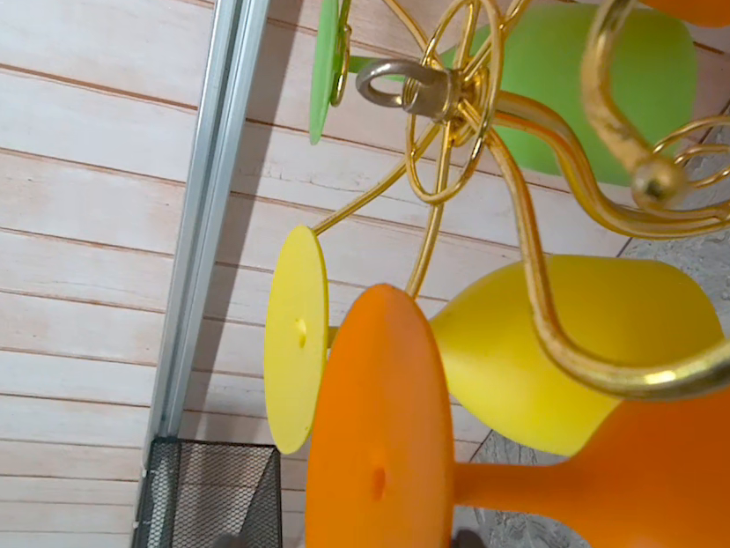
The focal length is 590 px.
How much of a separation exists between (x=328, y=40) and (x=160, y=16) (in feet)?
0.58

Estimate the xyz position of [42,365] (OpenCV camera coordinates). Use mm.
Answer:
(-321, 83, 580)

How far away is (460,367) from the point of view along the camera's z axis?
232 millimetres

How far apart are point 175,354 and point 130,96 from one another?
21.9cm

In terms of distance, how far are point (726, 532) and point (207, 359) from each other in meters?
0.53

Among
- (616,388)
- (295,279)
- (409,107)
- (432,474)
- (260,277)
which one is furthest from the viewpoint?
(260,277)

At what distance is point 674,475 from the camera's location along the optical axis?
0.446 ft

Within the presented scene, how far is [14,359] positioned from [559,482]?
1.894 feet

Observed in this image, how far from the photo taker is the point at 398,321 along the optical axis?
0.393ft

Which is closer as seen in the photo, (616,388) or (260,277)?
(616,388)

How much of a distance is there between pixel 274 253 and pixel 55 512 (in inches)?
18.67

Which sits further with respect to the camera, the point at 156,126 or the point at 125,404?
the point at 125,404

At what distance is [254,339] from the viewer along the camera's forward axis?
0.60 metres

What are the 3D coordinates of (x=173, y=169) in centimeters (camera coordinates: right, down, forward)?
(-15.3, -7.8, 45.6)

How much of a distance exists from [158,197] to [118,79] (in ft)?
0.33

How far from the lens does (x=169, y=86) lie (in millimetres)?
410

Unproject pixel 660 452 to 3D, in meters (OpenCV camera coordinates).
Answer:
(0.066, 0.037, 0.139)

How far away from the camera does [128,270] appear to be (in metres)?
0.52

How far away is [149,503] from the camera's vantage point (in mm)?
594

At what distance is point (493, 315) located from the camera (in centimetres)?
23.2

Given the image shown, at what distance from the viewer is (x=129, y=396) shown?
62.6cm

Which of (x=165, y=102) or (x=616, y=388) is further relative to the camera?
(x=165, y=102)

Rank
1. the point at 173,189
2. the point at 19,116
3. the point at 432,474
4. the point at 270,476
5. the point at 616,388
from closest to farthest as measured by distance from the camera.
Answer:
the point at 616,388
the point at 432,474
the point at 19,116
the point at 173,189
the point at 270,476
